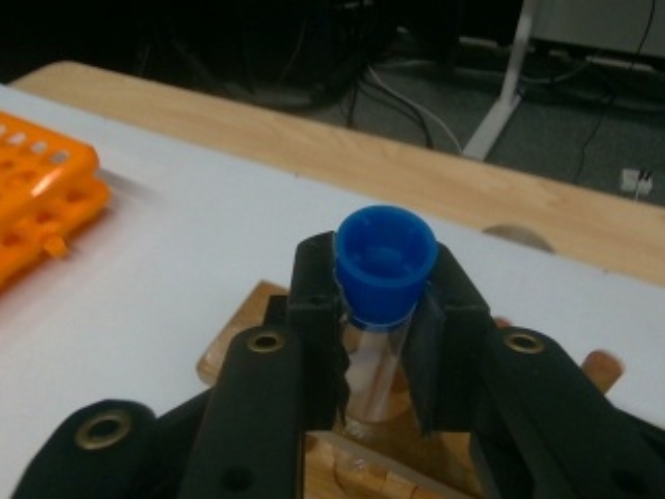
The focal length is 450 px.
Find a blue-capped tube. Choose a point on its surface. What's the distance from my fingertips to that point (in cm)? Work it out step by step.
Where the fingertips would meet: pixel (359, 275), depth ≈ 11.2 cm
Blue-capped tube: pixel (383, 254), depth ≈ 8.8 cm
Ahead = object depth - fingertip depth = 8.8 - 11.2 = -2.4 cm
Right of the fingertips ≈ 0.3 cm
Down from the fingertips ≈ -0.5 cm
Distance = √(ahead² + right² + down²) = √((-2.4)² + 0.3² + (-0.5)²) = 2.5 cm
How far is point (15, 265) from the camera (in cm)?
25.3
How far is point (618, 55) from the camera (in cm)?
165.8
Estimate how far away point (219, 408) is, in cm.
5.7
